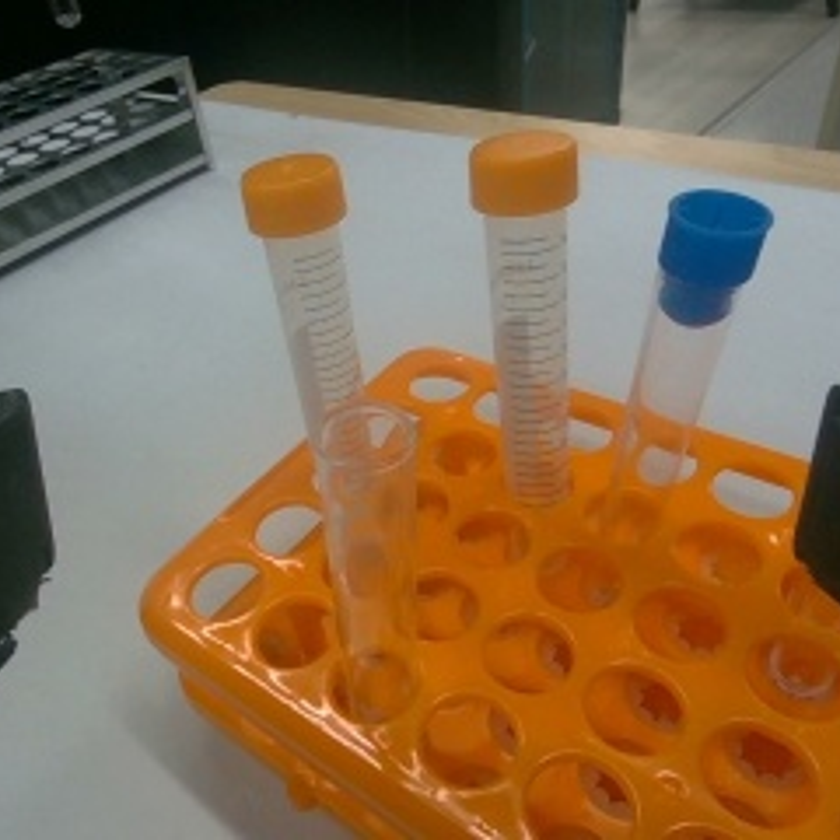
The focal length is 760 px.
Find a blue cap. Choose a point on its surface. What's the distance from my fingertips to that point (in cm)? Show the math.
Where the fingertips would meet: pixel (426, 464), depth ≈ 11.2 cm
Blue cap: pixel (719, 222), depth ≈ 12.6 cm
Forward = object depth − fingertip depth = 12.6 − 11.2 = 1.4 cm
Right of the fingertips ≈ 5.0 cm
Down from the fingertips ≈ -3.9 cm
Straight-line distance = √(forward² + right² + down²) = √(1.4² + 5.0² + (-3.9)²) = 6.5 cm
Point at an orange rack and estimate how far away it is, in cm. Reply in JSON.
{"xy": [659, 698], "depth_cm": 14.7}
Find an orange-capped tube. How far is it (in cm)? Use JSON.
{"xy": [523, 166], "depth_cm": 14.2}
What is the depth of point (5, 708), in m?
0.218
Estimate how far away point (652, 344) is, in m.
0.145
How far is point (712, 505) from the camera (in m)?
0.177
